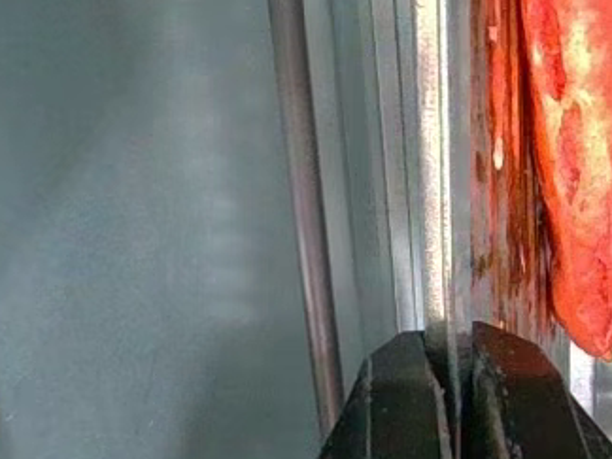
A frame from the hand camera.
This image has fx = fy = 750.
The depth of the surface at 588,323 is 13.9cm.
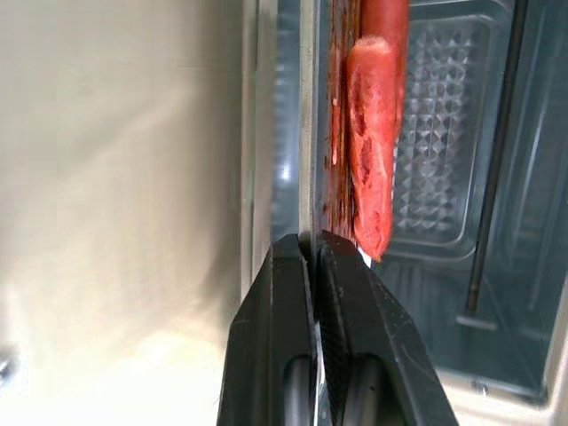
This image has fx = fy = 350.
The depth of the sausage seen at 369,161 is 11.6cm.
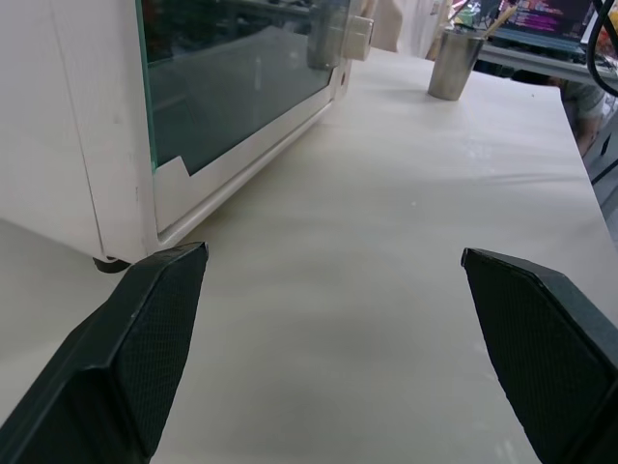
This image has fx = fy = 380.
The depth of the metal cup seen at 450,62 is 48.3cm.
